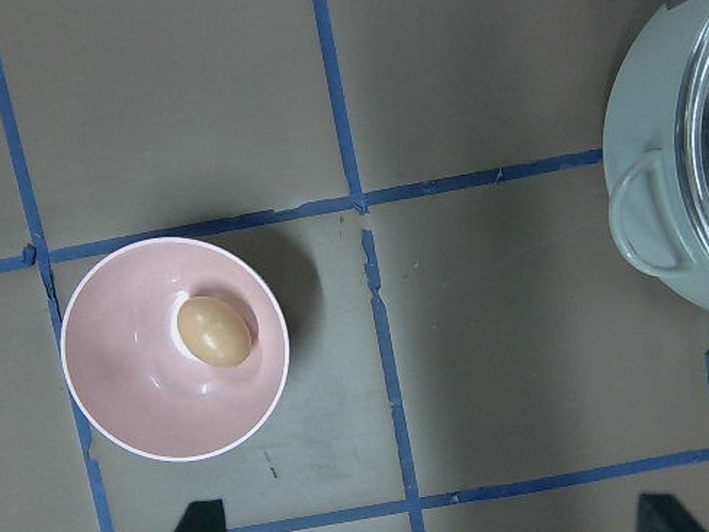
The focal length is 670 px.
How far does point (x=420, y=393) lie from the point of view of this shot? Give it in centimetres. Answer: 50.6
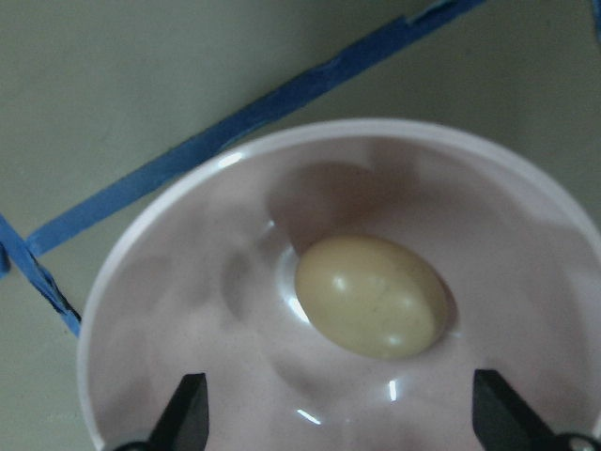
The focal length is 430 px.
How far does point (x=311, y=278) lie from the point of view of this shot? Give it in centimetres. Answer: 16.0
